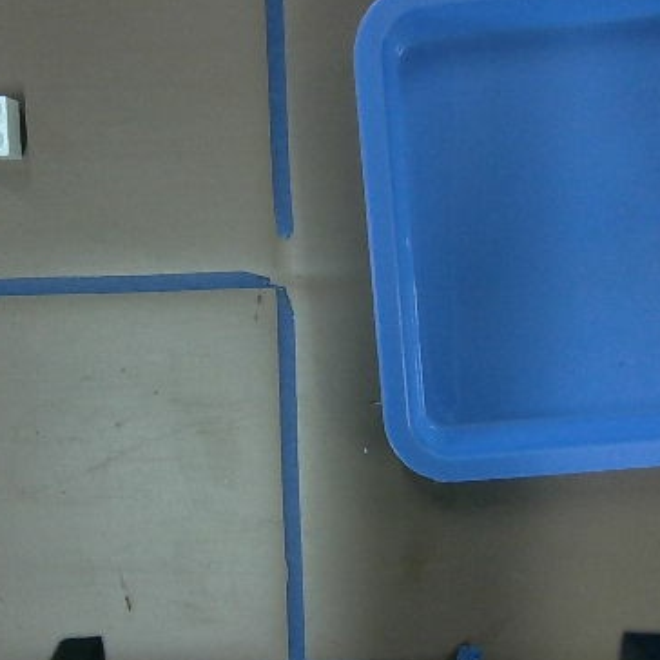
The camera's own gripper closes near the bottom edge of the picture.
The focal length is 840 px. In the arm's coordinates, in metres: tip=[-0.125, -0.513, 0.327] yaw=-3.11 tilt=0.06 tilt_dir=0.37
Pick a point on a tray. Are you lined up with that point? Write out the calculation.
Tray: pixel (621, 149)
Going straight down, the gripper lands at: (354, 369)
Error right in the image ≈ 0.149 m
Error up in the image ≈ 0.122 m
Image right, in the arm's axes = (cos(yaw), sin(yaw)) = (cos(-3.11), sin(-3.11)) = (-1.000, -0.032)
Image up, in the arm's axes = (-sin(yaw), cos(yaw)) = (0.032, -1.000)
Move = error right × image right + error up × image up = 0.149 × (-1.000, -0.032) + 0.122 × (0.032, -1.000) = (-0.145, -0.127) m
Target = tip + move = (-0.125, -0.513) + (-0.145, -0.127) = (-0.270, -0.640) m
Distance to move = √((-0.145)² + (-0.127)²) = 0.193 m
Lined up (within 0.02 m)? 0.193 ≥ 0.02, so no
